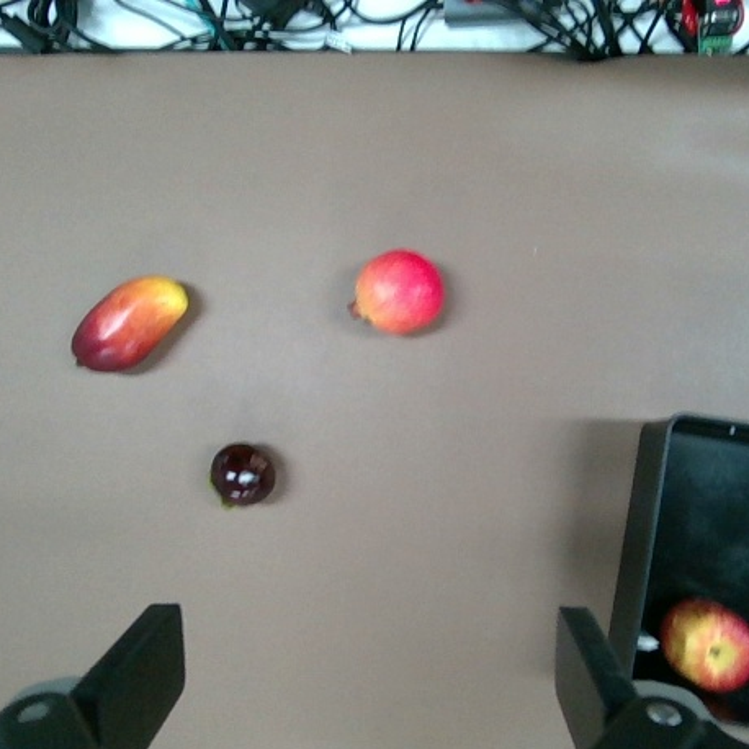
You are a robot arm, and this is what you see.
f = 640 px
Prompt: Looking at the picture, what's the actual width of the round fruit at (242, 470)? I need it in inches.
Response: 2.3

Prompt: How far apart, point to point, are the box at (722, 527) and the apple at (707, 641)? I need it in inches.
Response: 4.5

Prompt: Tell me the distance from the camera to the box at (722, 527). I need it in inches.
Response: 23.3

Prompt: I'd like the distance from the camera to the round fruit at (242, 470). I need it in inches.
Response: 22.9

